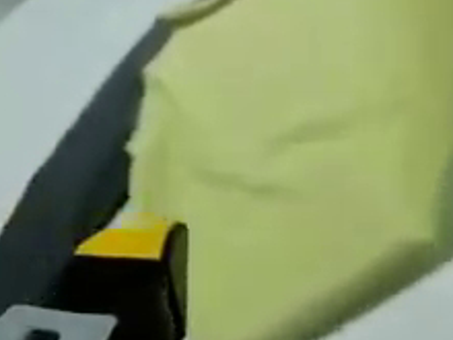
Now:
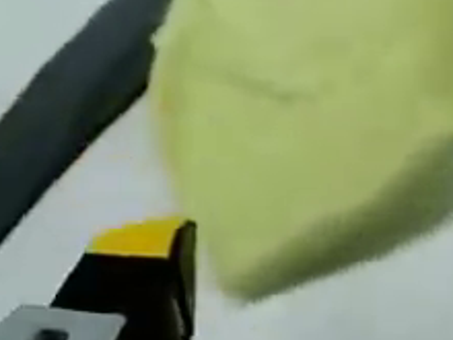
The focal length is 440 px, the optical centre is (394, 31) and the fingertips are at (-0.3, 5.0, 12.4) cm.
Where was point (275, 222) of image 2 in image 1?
[261, 306]
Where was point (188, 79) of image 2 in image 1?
[168, 181]
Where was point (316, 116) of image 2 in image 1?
[287, 204]
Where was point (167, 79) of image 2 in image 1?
[147, 184]
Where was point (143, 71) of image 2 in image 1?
[123, 179]
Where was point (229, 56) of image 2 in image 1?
[204, 153]
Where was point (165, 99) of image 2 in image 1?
[147, 205]
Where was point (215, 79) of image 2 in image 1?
[192, 178]
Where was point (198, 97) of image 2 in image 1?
[179, 198]
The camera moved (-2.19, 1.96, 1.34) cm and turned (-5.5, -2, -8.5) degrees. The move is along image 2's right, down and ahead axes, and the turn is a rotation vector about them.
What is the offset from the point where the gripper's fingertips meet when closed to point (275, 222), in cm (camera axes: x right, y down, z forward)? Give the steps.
In image 1: (261, 306)
Lens distortion: too large to triangulate
Estimated depth ≈ 17.0 cm
Right of the camera ≈ -5.1 cm
Down from the camera ≈ 8.1 cm
Offset = (right, down, depth) − fingertips = (-5.1, 8.1, 17.0) − (-0.3, 5.0, 12.4) = (-4.8, 3.1, 4.6) cm
If I closed now, would that point be between the fingertips? no
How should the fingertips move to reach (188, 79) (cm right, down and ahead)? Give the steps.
In image 1: (168, 181)
Lens distortion: too large to triangulate
Estimated depth ≈ 23.5 cm
Right of the camera ≈ -12.0 cm
Down from the camera ≈ 2.8 cm
Offset = (right, down, depth) − fingertips = (-12.0, 2.8, 23.5) − (-0.3, 5.0, 12.4) = (-11.7, -2.2, 11.1) cm
If I closed now, would that point be between the fingertips? no
